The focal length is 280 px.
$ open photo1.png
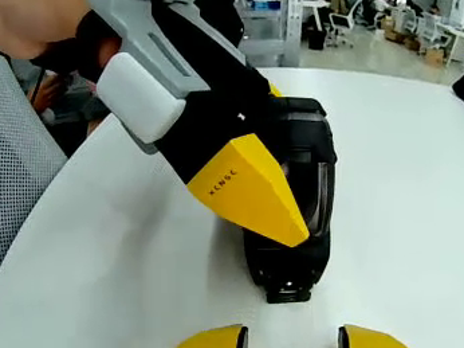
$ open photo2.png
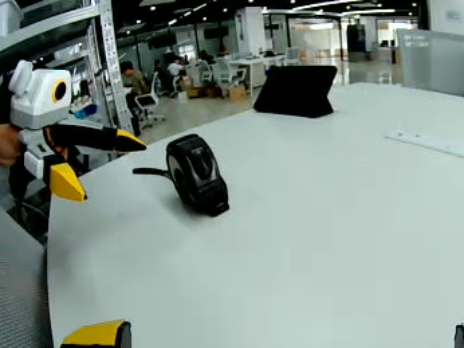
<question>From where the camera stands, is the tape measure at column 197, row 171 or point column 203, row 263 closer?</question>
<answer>Point column 203, row 263</answer>
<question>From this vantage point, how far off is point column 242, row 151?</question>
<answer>497 millimeters</answer>
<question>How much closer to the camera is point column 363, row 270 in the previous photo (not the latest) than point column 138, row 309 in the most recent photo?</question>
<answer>66 millimeters</answer>
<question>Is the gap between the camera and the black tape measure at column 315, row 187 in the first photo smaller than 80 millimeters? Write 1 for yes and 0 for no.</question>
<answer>0</answer>
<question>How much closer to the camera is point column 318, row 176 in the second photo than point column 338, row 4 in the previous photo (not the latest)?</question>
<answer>3277 millimeters</answer>
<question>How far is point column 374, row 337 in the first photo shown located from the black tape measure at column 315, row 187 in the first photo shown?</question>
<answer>75 millimeters</answer>
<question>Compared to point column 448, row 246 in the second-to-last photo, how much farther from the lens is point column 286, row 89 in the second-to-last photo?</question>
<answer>267 millimeters</answer>
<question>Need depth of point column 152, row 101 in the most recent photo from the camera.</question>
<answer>4026 millimeters</answer>
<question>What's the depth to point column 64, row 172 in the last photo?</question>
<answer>217 millimeters</answer>
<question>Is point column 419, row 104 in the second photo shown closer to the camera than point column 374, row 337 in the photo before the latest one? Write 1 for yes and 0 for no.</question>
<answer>0</answer>
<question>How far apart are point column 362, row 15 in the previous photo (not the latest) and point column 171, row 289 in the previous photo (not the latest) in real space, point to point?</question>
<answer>5915 millimeters</answer>
